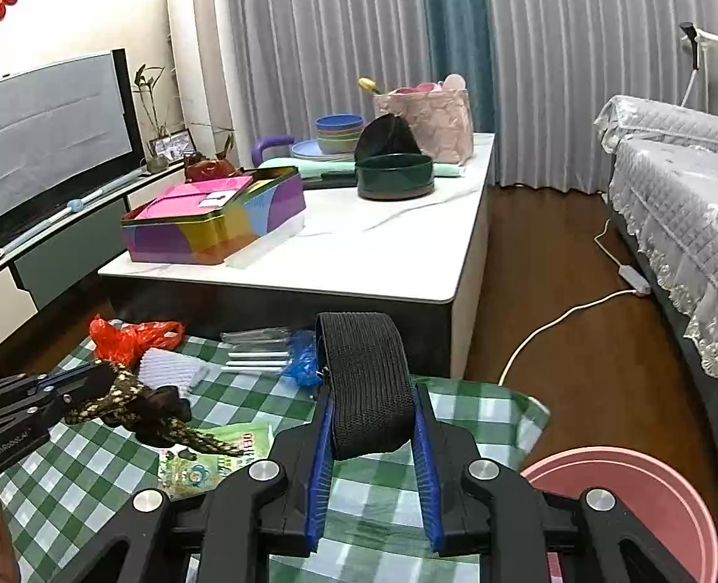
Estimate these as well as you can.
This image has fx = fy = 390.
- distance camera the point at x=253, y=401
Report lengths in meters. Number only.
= 0.413
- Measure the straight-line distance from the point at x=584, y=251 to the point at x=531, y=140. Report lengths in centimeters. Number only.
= 89.1
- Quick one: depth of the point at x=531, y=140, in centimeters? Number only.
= 185.5
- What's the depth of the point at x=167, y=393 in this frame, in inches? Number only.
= 9.5
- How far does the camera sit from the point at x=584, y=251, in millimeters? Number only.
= 1278
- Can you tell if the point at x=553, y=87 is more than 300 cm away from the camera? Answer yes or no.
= No
